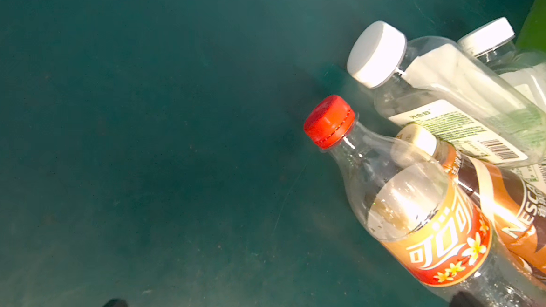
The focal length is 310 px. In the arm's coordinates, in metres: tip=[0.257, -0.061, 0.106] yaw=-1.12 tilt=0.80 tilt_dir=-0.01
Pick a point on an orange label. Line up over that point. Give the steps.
Orange label: pixel (442, 252)
Spot straight below the gripper: (210, 258)
Gap right in the image: about 0.118 m
Gap up in the image: about 0.003 m
Image right, in the arm's axes = (cos(yaw), sin(yaw)) = (cos(-1.12), sin(-1.12)) = (0.436, -0.900)
Image up, in the arm's axes = (-sin(yaw), cos(yaw)) = (0.900, 0.436)
Move = gap right * image right + gap up * image up = 0.118 * (0.436, -0.900) + 0.003 * (0.900, 0.436) = (0.054, -0.105) m
Goal = tip + move = (0.257, -0.061) + (0.054, -0.105) = (0.311, -0.166) m
Distance to move = sqrt(0.054^2 + (-0.105)^2) = 0.118 m
Lined up already (within 0.02 m)? 0.118 >= 0.02, so no
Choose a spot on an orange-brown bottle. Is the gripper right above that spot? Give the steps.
Orange-brown bottle: pixel (539, 231)
Spot straight below the gripper: (210, 258)
Gap right in the image: about 0.214 m
Gap up in the image: about 0.011 m
Image right, in the arm's axes = (cos(yaw), sin(yaw)) = (cos(-1.12), sin(-1.12)) = (0.436, -0.900)
Image up, in the arm's axes = (-sin(yaw), cos(yaw)) = (0.900, 0.436)
Move = gap right * image right + gap up * image up = 0.214 * (0.436, -0.900) + 0.011 * (0.900, 0.436) = (0.103, -0.188) m
Goal = tip + move = (0.257, -0.061) + (0.103, -0.188) = (0.360, -0.249) m
Distance to move = sqrt(0.103^2 + (-0.188)^2) = 0.214 m
Lined up (within 0.02 m)? 0.214 >= 0.02, so no
